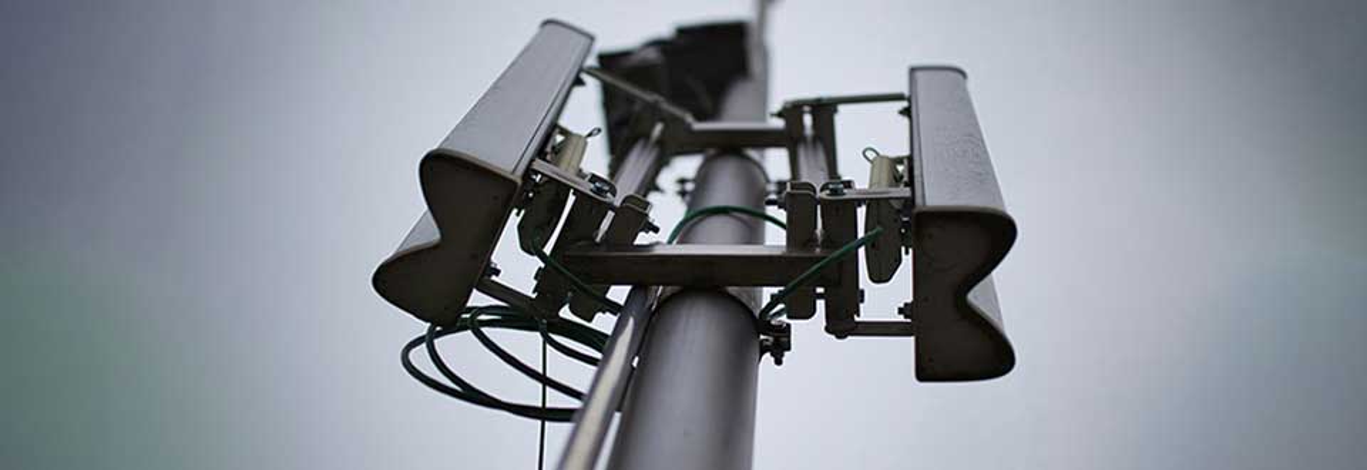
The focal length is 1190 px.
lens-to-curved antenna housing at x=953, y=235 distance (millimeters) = 1002
